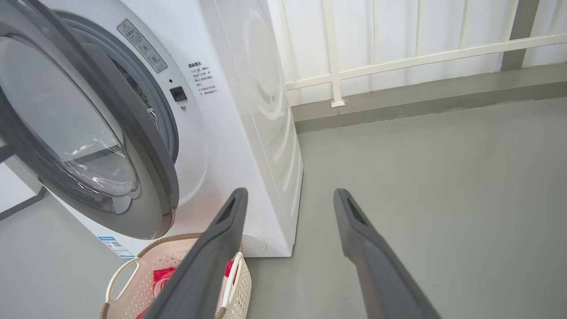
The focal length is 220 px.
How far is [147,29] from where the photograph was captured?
28.7 cm

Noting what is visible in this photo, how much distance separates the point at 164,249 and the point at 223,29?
1.676 ft

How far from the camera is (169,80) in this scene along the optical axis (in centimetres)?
33.0

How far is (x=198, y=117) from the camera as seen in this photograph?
356mm

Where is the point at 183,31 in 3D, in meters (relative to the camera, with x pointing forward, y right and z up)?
(0.277, -0.126, 0.163)

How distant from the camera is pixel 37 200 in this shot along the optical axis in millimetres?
1306

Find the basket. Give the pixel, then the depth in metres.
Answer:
(133, 283), 0.471 metres

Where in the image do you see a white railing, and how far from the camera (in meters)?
(398, 62), 0.976 meters

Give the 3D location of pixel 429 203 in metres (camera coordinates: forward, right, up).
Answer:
(0.560, 0.389, -0.118)

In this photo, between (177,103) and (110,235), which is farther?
(110,235)

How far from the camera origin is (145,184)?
29.3 cm

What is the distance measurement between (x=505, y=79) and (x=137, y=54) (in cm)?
131.7

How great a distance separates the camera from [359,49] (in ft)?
3.318

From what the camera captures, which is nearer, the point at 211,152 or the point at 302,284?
the point at 211,152

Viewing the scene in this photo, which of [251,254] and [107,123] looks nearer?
[107,123]

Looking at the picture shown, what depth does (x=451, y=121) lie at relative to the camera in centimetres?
84.3

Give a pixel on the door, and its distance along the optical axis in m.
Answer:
(145, 145), 0.259 m

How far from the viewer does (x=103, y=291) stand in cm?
60.5

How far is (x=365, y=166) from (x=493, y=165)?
13.98 inches

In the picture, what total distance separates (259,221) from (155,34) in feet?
1.197
